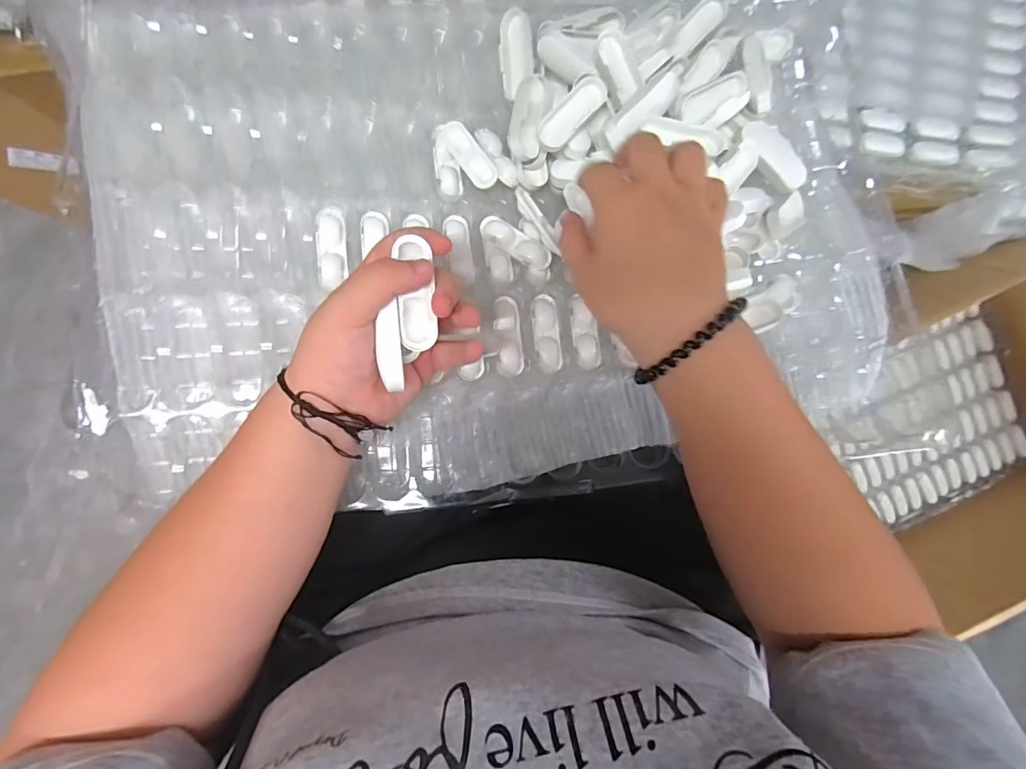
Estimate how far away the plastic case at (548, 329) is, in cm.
37.2
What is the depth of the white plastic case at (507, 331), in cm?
36.7
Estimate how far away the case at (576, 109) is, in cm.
36.1
